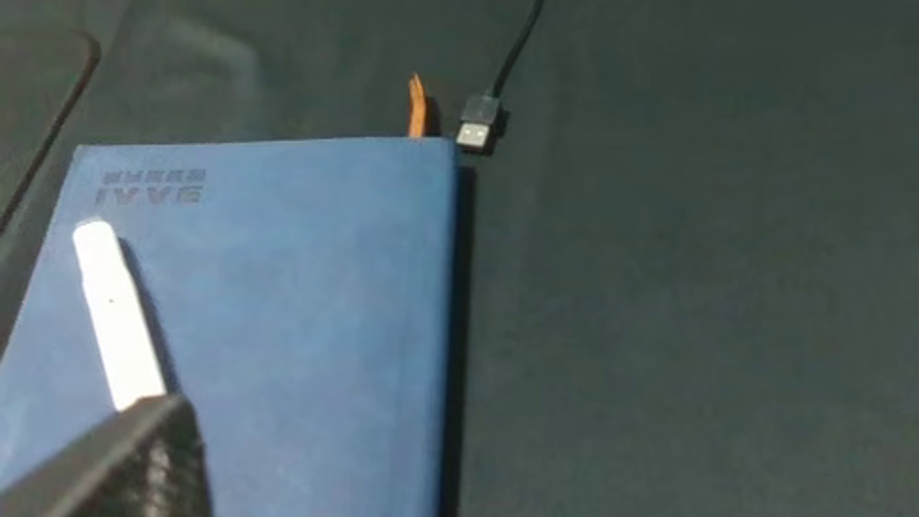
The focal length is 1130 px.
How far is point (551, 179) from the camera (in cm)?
46.0
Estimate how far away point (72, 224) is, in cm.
42.8
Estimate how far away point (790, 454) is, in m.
0.376
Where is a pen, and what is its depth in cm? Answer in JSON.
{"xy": [117, 307], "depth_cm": 39.4}
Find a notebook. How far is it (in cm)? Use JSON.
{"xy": [301, 344], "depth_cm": 38.4}
